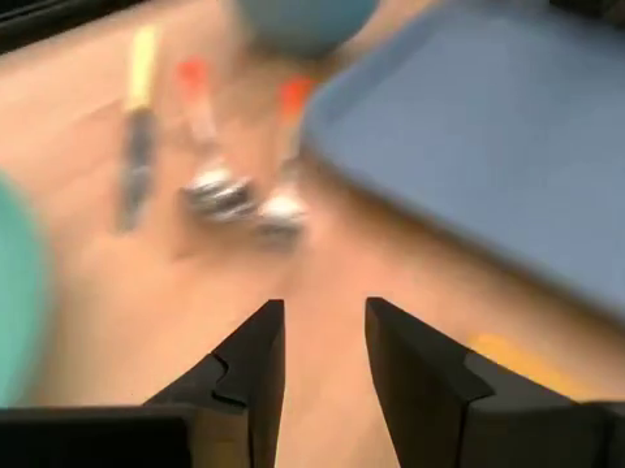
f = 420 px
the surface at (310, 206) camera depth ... 25.9 centimetres
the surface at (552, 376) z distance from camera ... 20.2 centimetres
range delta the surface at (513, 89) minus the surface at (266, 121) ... 7.5 centimetres
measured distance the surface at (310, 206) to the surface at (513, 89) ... 24.5 centimetres
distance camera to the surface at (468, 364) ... 7.1 centimetres
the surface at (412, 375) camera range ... 7.7 centimetres
